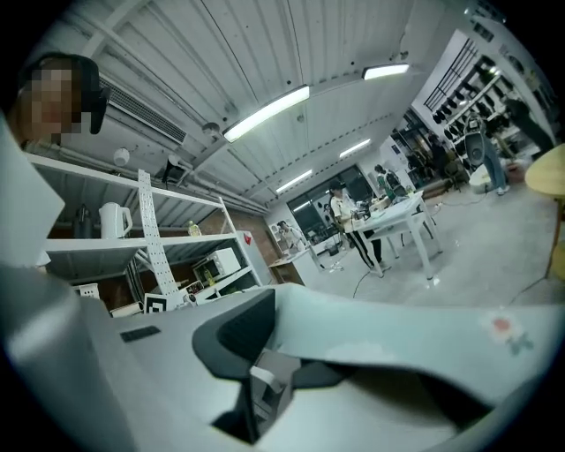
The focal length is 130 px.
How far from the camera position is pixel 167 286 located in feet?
1.846

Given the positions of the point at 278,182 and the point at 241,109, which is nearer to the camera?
the point at 241,109

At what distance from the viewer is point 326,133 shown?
284.7cm

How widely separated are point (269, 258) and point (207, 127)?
3.524m

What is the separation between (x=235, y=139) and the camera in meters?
1.474

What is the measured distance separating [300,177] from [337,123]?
1.725m

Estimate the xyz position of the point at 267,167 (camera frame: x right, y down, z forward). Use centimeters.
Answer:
(-38.5, -141.5, 316.0)

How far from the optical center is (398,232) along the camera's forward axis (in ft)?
3.889

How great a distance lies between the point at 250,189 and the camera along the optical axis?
147.18 inches

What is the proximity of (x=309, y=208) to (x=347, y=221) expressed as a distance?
2.996 metres

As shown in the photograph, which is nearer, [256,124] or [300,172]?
[256,124]

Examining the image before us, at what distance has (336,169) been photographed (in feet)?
15.134

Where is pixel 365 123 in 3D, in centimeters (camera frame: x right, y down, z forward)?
(242.6, -292.9, 293.2)

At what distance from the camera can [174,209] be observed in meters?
1.123

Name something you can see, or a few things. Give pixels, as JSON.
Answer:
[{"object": "tablecloth", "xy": [424, 345]}]

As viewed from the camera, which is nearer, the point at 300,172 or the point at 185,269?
the point at 185,269

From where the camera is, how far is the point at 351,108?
221.6 cm

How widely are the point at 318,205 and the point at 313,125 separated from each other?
2760 mm
